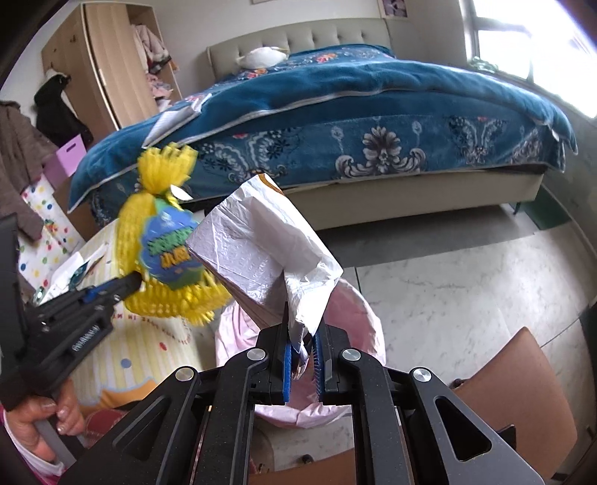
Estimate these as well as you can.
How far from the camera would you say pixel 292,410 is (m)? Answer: about 0.263 m
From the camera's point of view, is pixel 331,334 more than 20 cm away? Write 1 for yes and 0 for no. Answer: 0
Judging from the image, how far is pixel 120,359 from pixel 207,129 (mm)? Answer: about 444 mm
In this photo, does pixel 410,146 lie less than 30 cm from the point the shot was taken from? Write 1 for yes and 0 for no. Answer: 0
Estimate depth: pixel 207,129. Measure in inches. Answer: about 15.9 in
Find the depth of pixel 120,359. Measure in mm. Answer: about 196 mm
